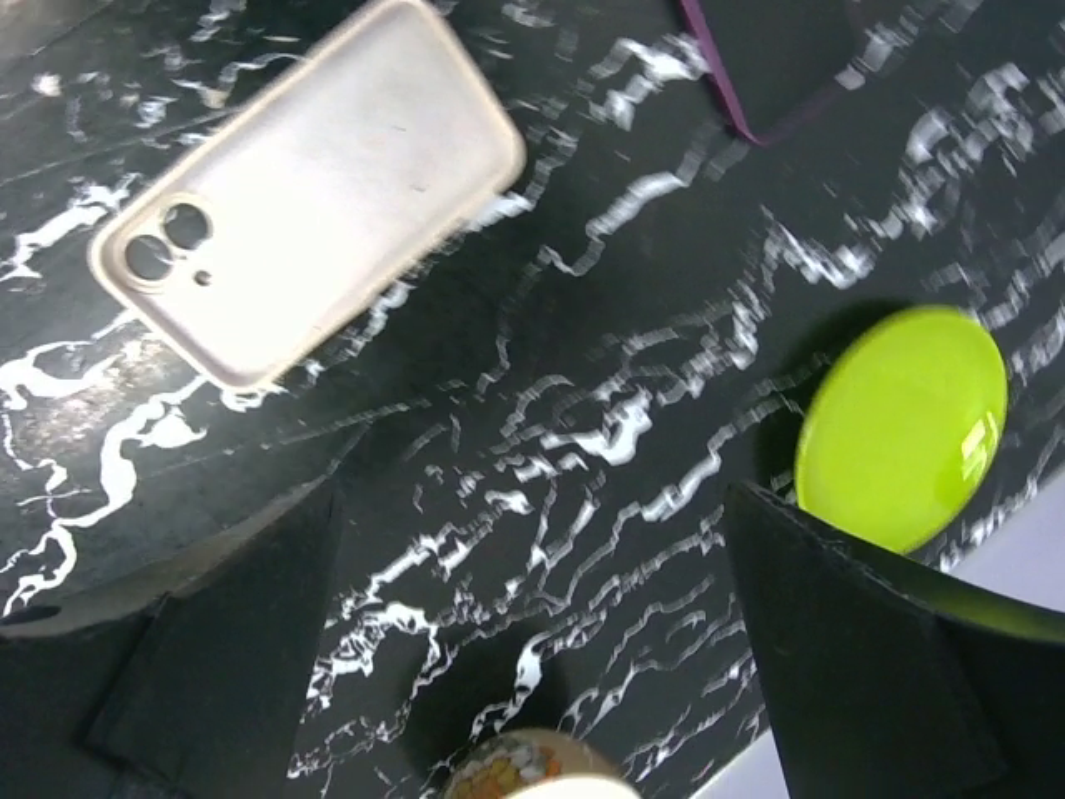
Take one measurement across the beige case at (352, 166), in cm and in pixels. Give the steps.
Actual size ≈ 15.6 cm
Opposite edges: (158, 330), (474, 65)
Size in the image = √((474 - 158)² + (330 - 65)²) = 412 px
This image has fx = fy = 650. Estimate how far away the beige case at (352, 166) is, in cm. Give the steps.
Depth = focal length · actual size / size in the image = 650 · 15.6 / 412 = 24.6 cm
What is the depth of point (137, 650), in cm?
7.3
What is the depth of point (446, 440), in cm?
29.6
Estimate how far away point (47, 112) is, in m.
0.213
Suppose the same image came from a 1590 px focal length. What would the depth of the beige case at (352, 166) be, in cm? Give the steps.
Depth = focal length · actual size / size in the image = 1590 · 15.6 / 412 = 60.2 cm
